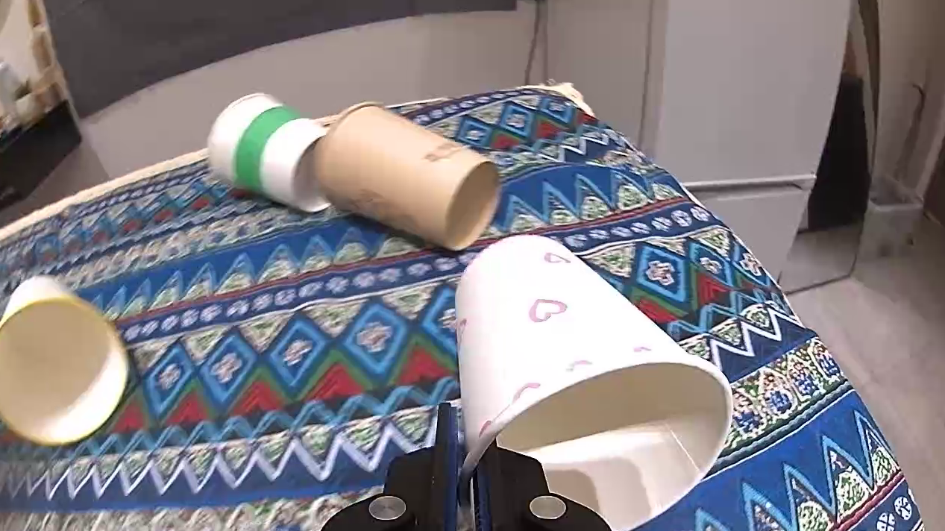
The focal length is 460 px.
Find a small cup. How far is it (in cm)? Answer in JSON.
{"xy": [258, 145], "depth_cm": 26.2}
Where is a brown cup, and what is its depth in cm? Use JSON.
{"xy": [386, 169], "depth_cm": 22.4}
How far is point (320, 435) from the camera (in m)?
0.169
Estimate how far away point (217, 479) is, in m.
0.154
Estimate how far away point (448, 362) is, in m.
0.192
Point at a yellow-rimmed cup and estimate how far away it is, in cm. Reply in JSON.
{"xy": [71, 337], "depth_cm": 15.9}
